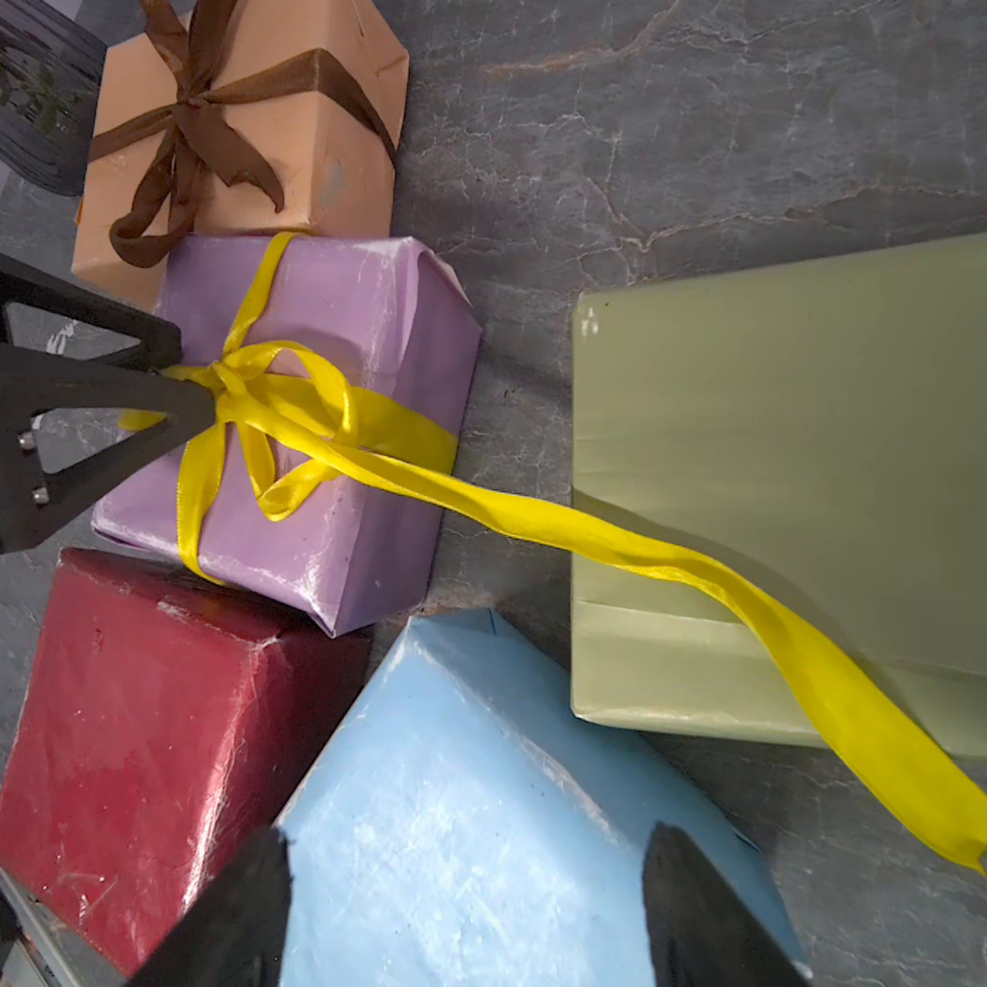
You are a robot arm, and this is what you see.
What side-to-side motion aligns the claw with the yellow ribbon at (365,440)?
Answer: Left by 3.6 cm.
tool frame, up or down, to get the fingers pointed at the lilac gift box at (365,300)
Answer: Up.
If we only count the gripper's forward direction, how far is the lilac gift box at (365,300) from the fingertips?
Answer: 17.7 cm.
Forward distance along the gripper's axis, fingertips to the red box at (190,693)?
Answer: 12.5 cm.
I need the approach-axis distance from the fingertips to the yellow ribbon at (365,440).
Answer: 15.1 cm.
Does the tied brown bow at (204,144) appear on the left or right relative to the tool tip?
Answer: Left.
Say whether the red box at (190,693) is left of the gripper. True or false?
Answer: True.
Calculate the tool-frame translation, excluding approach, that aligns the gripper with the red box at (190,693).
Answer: Left by 10.6 cm, then down by 8.0 cm.
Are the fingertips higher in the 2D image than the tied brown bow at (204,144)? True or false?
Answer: False.
